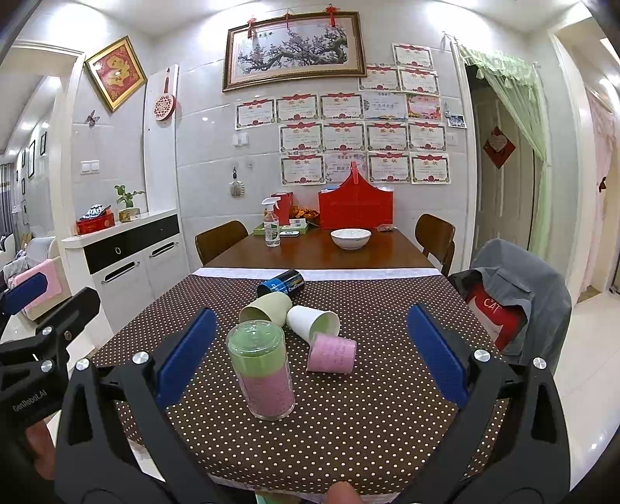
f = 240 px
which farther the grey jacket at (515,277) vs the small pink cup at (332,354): grey jacket
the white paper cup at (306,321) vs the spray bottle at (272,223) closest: white paper cup
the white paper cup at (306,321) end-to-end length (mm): 102
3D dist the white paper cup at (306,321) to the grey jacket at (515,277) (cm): 66.5
